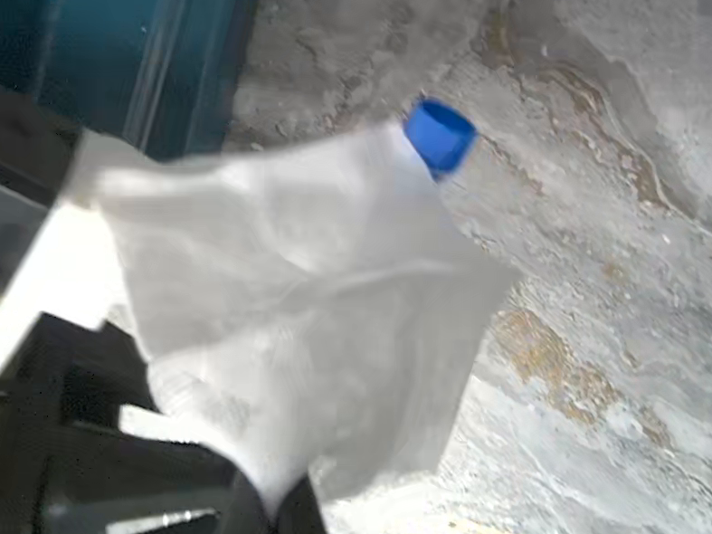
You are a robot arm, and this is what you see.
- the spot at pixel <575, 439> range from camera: 325 millimetres
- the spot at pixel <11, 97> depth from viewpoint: 123 millimetres
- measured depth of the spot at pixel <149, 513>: 168 millimetres
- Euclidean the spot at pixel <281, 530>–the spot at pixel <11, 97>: 101 millimetres
